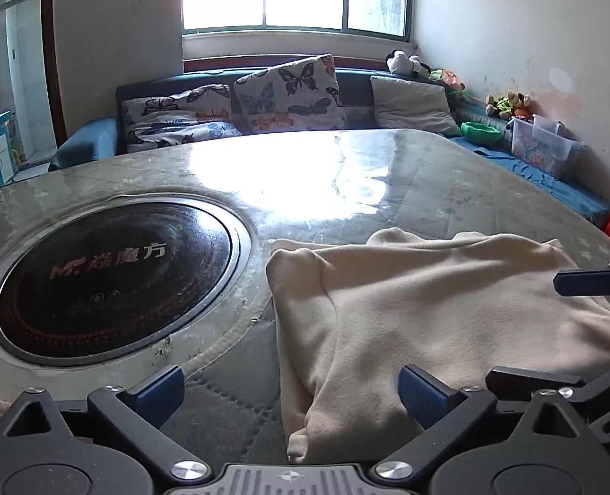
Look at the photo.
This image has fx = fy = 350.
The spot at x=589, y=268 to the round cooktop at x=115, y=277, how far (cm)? 47.1 centimetres
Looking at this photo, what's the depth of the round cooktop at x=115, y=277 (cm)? 25.7 centimetres
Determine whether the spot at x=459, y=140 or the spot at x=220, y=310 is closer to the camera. The spot at x=220, y=310
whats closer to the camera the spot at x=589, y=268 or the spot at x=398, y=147 The spot at x=589, y=268
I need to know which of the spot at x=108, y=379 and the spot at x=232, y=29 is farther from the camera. The spot at x=232, y=29
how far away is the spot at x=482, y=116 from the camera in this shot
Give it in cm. 212.8 centimetres
